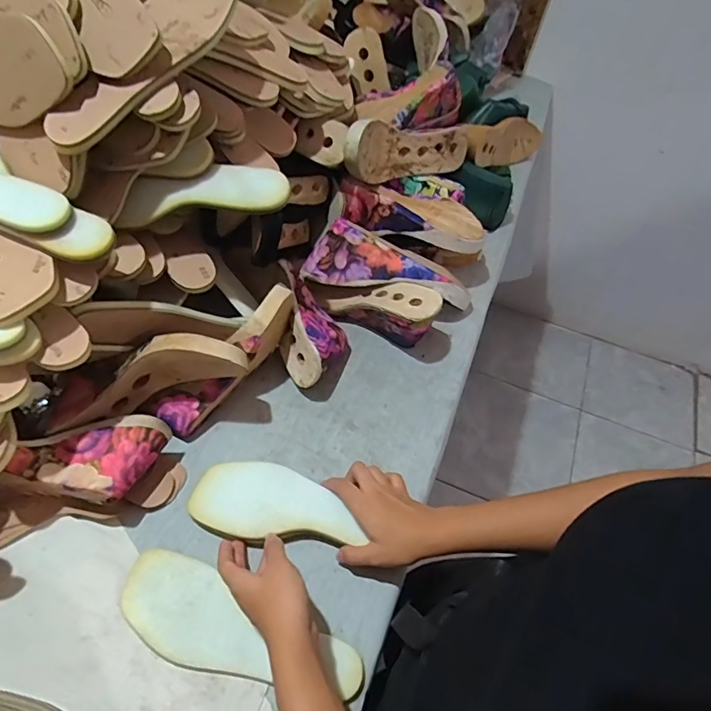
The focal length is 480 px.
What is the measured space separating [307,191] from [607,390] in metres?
1.334

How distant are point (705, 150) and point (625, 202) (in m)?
0.243

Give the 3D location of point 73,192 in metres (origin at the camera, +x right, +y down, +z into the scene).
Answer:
(-0.281, -0.163, 0.481)

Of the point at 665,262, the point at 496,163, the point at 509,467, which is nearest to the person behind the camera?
the point at 496,163

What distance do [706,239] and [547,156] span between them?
60.4 cm

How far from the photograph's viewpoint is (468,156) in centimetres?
77.8

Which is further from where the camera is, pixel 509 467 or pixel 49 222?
pixel 509 467

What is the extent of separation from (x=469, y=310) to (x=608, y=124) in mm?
845

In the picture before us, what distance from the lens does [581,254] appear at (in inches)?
63.59

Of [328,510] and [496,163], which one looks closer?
[328,510]

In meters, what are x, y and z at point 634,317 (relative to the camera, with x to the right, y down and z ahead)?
(0.991, -0.135, 1.716)

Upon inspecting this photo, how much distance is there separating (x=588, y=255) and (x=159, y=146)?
58.93 inches

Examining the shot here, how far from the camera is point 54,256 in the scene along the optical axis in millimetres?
436

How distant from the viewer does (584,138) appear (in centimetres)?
128.0

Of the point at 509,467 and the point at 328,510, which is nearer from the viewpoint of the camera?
the point at 328,510

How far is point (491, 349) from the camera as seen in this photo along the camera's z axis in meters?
1.632

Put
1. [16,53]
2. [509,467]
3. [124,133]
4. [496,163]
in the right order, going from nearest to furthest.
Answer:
[16,53], [124,133], [496,163], [509,467]

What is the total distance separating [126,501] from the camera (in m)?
0.533

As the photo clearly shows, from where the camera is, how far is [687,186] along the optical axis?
4.442ft

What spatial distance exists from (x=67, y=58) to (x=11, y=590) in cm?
51.2

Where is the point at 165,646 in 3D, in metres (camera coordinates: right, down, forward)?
(-0.180, 0.276, 0.457)

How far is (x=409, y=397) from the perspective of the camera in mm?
642

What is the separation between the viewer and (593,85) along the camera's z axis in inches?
43.62
